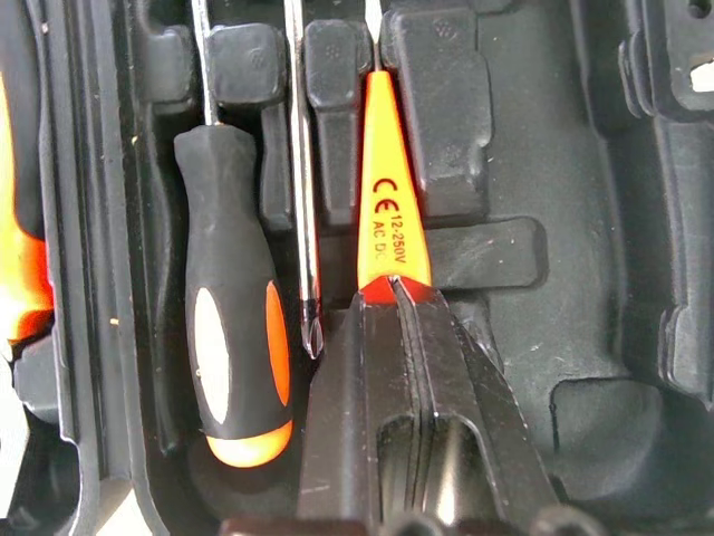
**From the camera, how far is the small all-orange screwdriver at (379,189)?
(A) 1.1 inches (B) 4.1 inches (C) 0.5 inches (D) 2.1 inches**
(B)

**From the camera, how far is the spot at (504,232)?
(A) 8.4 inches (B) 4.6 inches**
(B)

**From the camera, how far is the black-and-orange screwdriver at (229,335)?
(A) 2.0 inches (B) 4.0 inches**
(B)

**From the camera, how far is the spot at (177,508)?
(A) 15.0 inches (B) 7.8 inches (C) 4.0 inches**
(C)

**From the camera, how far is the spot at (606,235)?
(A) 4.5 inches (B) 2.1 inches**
(A)

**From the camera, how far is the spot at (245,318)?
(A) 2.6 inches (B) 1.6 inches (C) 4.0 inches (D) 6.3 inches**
(C)

